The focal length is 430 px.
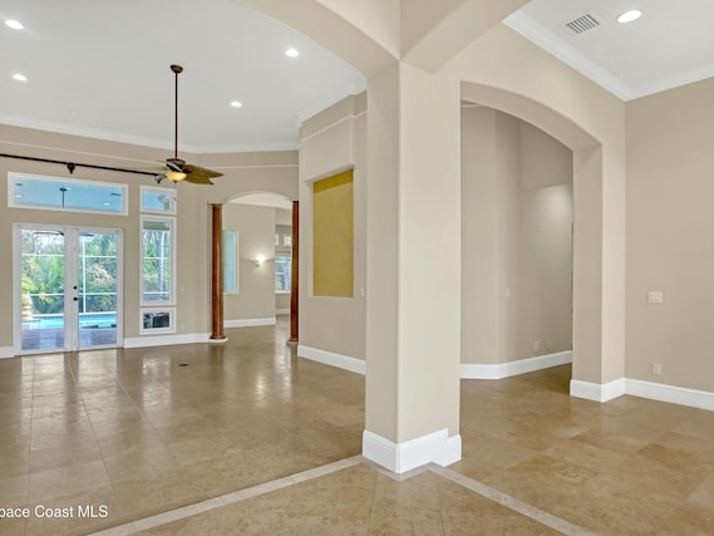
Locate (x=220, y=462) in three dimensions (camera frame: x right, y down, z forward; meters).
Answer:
(-1.03, 1.46, 3.23)

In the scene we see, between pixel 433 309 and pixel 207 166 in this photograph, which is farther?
pixel 207 166

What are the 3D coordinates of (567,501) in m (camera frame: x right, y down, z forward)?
(1.31, 1.46, 2.77)

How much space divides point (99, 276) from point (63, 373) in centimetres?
248

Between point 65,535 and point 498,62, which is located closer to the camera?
point 65,535

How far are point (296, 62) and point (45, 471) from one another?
4.84 m

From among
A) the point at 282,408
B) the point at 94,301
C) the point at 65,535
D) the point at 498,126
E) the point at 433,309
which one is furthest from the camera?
the point at 94,301

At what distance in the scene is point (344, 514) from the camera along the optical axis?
2497 millimetres

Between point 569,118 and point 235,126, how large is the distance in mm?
5376

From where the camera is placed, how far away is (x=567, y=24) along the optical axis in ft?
13.0

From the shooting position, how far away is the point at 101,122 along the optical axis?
24.0ft

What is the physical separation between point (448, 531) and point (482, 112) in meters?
5.28

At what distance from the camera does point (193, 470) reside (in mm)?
3092

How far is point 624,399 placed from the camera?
511 cm

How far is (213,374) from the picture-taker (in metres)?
6.14

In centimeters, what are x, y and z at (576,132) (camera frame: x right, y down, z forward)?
(234, -145, 476)

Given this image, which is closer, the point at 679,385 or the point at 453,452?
the point at 453,452

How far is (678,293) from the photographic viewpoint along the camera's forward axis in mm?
4966

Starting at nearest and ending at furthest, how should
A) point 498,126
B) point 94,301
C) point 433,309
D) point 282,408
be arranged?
point 433,309 < point 282,408 < point 498,126 < point 94,301

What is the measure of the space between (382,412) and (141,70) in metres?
5.11

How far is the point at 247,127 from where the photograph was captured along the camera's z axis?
7.67m

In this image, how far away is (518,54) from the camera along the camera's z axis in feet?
12.7

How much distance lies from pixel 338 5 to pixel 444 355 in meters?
2.49
